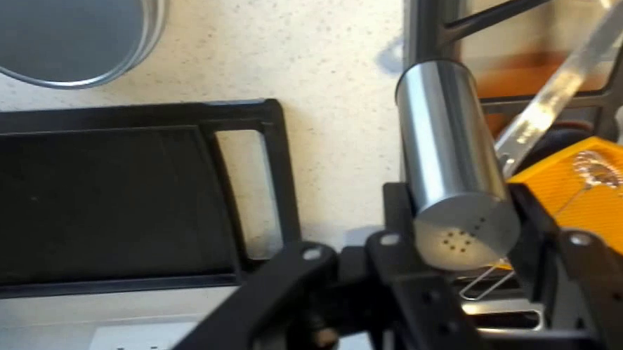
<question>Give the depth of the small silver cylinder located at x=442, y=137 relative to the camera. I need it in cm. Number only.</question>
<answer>16</answer>
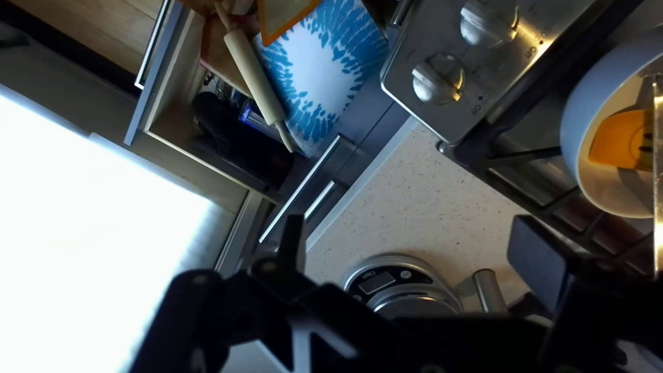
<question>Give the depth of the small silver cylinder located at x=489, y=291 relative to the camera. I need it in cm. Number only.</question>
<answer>54</answer>
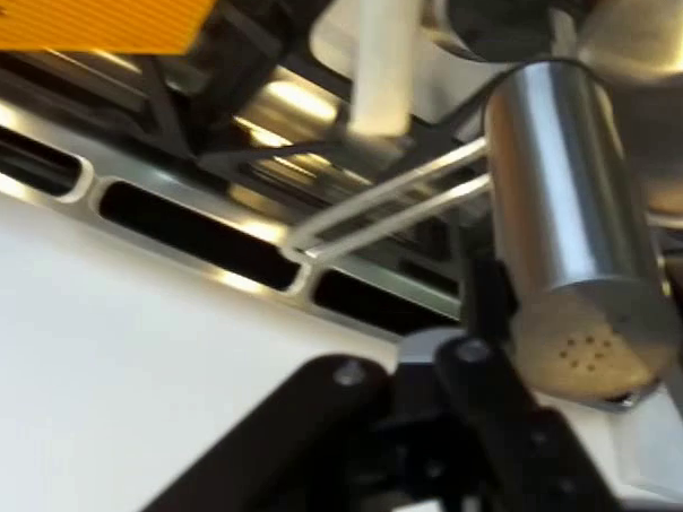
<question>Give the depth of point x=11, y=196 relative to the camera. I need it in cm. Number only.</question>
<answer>49</answer>
